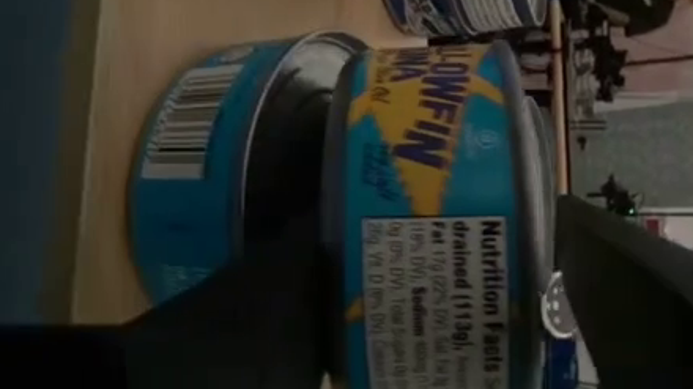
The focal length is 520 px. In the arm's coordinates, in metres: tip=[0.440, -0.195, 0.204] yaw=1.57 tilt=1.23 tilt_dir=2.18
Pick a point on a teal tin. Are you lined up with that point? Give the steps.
Teal tin: pixel (435, 238)
Spot straight below the gripper: (206, 214)
Offset right in the picture: about -0.025 m (measured in the arm's xy plane; from this camera angle, the point appears right of the landing spot)
Offset up in the picture: about -0.005 m
Picture right, in the arm's axes = (cos(yaw), sin(yaw)) = (cos(1.57), sin(1.57)) = (0.001, 1.000)
Picture up, in the arm's axes = (-sin(yaw), cos(yaw)) = (-1.000, 0.001)
Move = offset right * picture right + offset up * picture up = -0.025 * (0.001, 1.000) + (-0.005) * (-1.000, 0.001) = (0.005, -0.025) m
New position = tip + move = (0.440, -0.195) + (0.005, -0.025) = (0.445, -0.220) m
Length of the move = sqrt(0.005^2 + (-0.025)^2) = 0.025 m
Lined up (within 0.02 m)? 0.025 >= 0.02, so no
